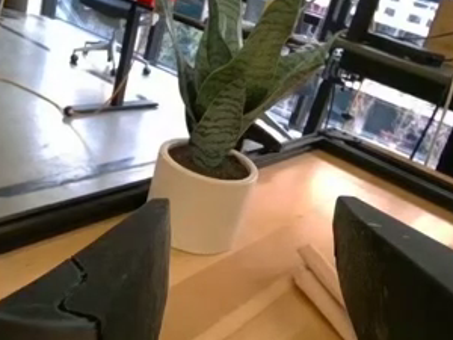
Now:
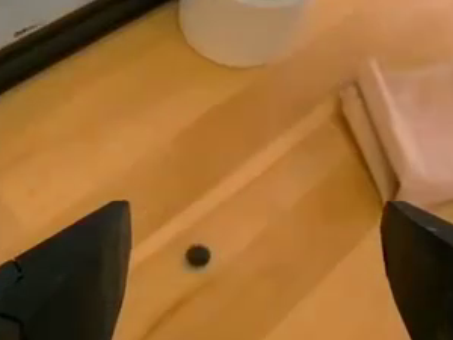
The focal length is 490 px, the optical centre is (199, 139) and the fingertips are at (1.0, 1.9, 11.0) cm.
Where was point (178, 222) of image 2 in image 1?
out of view
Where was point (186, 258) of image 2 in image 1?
out of view
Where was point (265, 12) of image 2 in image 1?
[224, 190]
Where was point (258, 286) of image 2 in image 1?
out of view
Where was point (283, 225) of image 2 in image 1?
out of view
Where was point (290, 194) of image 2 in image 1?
out of view
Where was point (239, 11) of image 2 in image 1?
[203, 189]
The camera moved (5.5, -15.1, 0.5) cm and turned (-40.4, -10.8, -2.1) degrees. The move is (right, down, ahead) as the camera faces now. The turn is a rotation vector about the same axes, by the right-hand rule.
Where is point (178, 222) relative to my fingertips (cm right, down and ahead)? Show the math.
In image 1: out of view, so can't triangulate
Depth ≈ 33.2 cm
Right of the camera = (x - centre x) * depth / focal length = (178 - 199) * 33.2 / 490 = -1.4 cm
Down from the camera = (y - centre y) * depth / focal length = (222 - 139) * 33.2 / 490 = 5.6 cm
From the fingertips = (right, down, depth) - fingertips = (-1.4, 5.6, 33.2) - (1.0, 1.9, 11.0) = (-2.4, 3.7, 22.2) cm
If I closed now, would that point be between the fingertips? no
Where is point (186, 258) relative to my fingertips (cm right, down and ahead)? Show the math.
In image 1: out of view, so can't triangulate
Depth ≈ 32.1 cm
Right of the camera = (x - centre x) * depth / focal length = (186 - 199) * 32.1 / 490 = -0.9 cm
Down from the camera = (y - centre y) * depth / focal length = (258 - 139) * 32.1 / 490 = 7.8 cm
From the fingertips = (right, down, depth) - fingertips = (-0.9, 7.8, 32.1) - (1.0, 1.9, 11.0) = (-1.9, 5.9, 21.1) cm
If I closed now, would that point be between the fingertips? no
